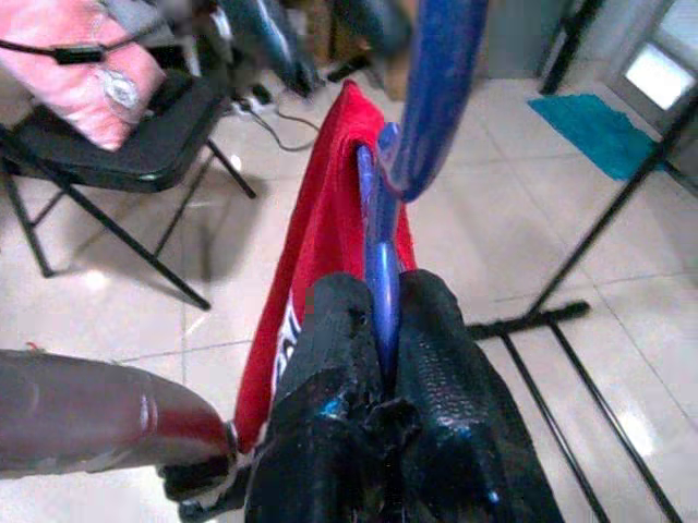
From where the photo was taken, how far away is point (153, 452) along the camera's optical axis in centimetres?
41.8

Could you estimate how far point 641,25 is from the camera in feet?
5.33

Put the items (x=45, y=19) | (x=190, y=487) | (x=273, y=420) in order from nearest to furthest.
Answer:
(x=273, y=420), (x=190, y=487), (x=45, y=19)

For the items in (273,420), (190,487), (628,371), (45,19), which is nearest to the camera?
(273,420)

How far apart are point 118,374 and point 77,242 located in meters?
0.90

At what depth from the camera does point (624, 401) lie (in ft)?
3.05

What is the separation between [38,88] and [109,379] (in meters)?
0.60

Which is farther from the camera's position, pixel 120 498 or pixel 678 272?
pixel 678 272

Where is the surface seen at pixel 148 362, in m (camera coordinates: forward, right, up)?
(0.929, -0.426, -0.230)

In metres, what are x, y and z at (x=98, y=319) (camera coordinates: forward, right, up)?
(0.985, -0.566, -0.148)

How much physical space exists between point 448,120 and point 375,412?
4.2 centimetres

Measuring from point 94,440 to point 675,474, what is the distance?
1.01 meters

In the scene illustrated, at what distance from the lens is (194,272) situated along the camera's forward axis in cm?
108.1

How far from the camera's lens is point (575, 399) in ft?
3.04

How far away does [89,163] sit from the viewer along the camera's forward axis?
0.75 metres

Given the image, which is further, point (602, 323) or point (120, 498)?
point (602, 323)

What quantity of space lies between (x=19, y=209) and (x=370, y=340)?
45.91 inches

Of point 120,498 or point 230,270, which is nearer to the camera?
point 120,498

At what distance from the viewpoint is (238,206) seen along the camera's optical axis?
48.72 inches

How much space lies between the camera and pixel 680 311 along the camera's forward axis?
43.00 inches

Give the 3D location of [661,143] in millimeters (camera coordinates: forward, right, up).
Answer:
(669, 479, 170)

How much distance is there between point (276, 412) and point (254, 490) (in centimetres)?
1.0

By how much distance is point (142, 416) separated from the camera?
1.295ft
